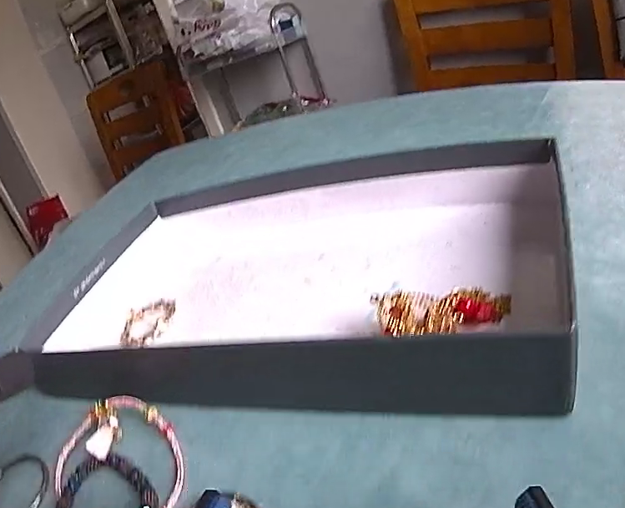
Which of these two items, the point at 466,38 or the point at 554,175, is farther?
the point at 466,38

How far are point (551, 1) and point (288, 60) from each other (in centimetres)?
73.1

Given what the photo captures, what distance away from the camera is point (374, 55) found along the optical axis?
1.325 m

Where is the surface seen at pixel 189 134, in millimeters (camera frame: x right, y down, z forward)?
(-424, -420, 1709)

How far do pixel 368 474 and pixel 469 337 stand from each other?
2.43 inches

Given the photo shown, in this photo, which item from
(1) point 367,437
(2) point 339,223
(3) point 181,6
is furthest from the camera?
(3) point 181,6

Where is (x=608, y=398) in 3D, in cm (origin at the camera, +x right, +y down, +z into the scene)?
(10.7, 4.8, 15.9)

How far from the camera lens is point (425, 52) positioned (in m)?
1.190

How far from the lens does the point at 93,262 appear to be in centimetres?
33.7

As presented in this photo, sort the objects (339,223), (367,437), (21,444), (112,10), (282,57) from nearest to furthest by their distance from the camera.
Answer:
(367,437) < (21,444) < (339,223) < (282,57) < (112,10)

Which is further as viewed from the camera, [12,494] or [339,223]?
[339,223]

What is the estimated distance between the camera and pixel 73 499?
20.4 centimetres

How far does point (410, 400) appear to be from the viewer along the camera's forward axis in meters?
0.179

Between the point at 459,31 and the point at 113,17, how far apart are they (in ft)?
5.975

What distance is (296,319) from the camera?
26.0 cm

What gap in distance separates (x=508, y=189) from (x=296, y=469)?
20.4 cm

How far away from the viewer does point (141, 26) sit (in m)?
2.375

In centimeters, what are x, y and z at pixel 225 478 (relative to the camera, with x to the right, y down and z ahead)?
(-3.6, 8.7, 18.8)

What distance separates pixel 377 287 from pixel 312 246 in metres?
0.073

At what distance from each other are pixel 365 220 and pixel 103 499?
0.222m

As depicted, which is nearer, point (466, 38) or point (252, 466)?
point (252, 466)

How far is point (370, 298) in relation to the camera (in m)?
0.253

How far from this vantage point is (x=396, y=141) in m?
0.458
